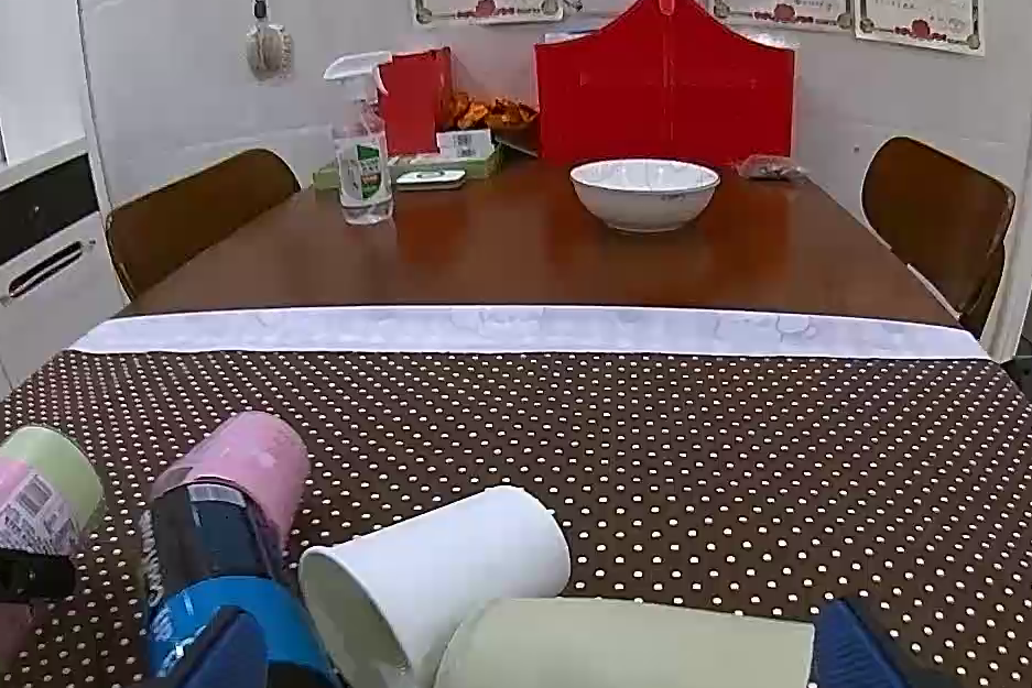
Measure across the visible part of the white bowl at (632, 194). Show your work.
Actual span ~ 14.8 cm
Edges: (578, 195), (713, 195)
Apparent span = 713 - 578 = 135 px
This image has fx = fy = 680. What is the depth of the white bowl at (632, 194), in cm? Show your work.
Distance from the camera = focal length * actual span / apparent span = 680 * 14.8 / 135 = 74.5 cm
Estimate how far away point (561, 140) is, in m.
1.065
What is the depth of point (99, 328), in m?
0.596
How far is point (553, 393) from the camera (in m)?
0.440
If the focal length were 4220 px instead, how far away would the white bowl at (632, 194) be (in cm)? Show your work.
Distance from the camera = focal length * actual span / apparent span = 4220 * 14.8 / 135 = 462.6 cm
